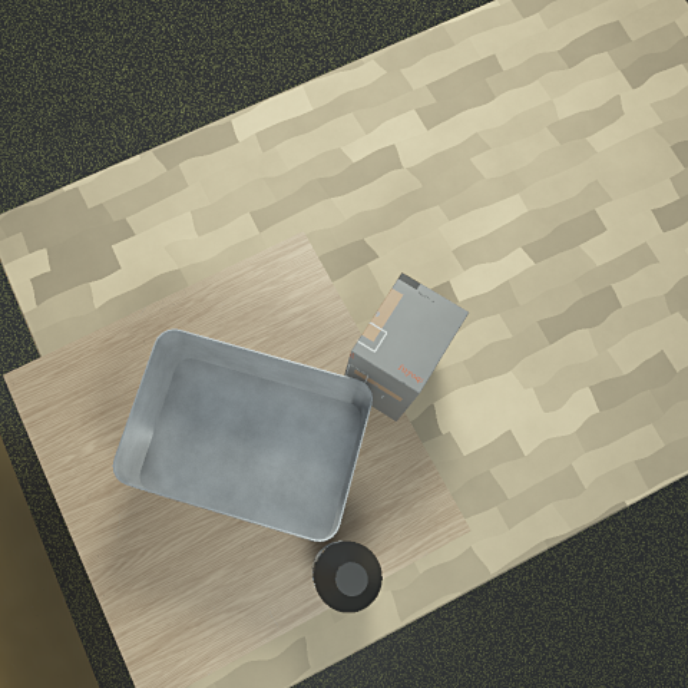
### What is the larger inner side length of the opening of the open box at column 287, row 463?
around 9.3 inches

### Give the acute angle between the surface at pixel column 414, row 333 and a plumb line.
around 90 deg

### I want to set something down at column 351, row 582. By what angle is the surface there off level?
around 0 deg

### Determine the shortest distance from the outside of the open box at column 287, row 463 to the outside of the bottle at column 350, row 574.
around 0.3 inches

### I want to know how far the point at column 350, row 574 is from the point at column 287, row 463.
around 8.5 inches

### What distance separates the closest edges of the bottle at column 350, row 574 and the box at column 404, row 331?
around 6.0 inches

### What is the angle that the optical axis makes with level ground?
around 75 deg

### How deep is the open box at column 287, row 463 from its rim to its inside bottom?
around 5.0 inches

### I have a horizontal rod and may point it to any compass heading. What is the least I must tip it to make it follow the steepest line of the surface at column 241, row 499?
around 0 deg

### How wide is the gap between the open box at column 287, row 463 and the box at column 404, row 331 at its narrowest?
around 0.3 inches

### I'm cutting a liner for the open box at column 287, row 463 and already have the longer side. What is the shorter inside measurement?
around 6.6 inches

